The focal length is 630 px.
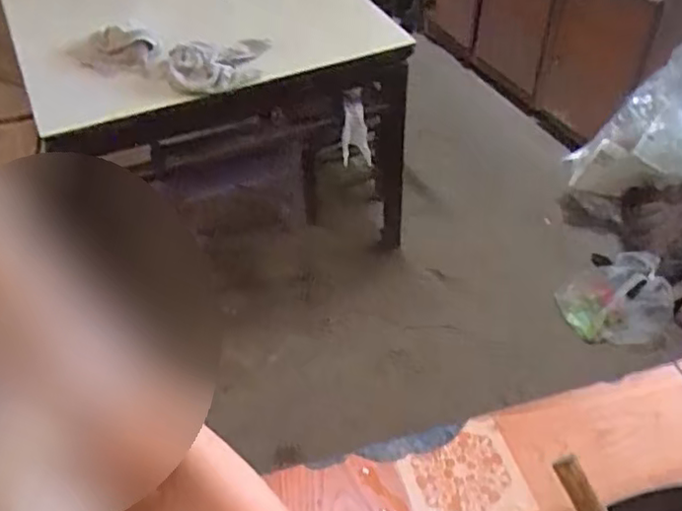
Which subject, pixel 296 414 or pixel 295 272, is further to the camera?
pixel 295 272

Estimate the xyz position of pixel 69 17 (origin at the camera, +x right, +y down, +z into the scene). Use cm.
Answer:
(-54.5, -47.9, 129.2)

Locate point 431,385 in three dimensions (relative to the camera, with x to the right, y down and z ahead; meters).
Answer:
(0.239, 0.341, 1.644)

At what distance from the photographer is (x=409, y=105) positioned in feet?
6.620

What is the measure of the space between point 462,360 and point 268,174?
0.692m

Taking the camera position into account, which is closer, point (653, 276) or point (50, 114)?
point (50, 114)

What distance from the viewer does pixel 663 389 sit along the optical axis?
2.273 ft

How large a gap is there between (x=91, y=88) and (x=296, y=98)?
457 mm

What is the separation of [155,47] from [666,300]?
133.0 cm

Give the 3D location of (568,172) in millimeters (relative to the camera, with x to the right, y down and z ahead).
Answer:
(670, -246, 1830)

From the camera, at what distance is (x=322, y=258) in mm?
1797

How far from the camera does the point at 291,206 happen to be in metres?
1.689

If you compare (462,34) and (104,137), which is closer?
(104,137)

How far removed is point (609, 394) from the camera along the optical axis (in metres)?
0.702

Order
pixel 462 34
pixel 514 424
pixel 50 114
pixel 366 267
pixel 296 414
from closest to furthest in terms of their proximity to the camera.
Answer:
pixel 514 424
pixel 50 114
pixel 296 414
pixel 366 267
pixel 462 34

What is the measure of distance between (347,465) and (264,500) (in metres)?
0.248

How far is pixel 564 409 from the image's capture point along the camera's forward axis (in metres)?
0.702

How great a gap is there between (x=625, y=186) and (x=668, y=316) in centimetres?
40.2

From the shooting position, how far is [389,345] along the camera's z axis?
171.6 cm

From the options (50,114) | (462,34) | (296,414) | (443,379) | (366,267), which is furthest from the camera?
(462,34)

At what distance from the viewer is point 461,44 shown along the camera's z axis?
2.238 m

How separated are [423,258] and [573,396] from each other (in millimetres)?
1302

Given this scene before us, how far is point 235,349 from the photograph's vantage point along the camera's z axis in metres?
1.491
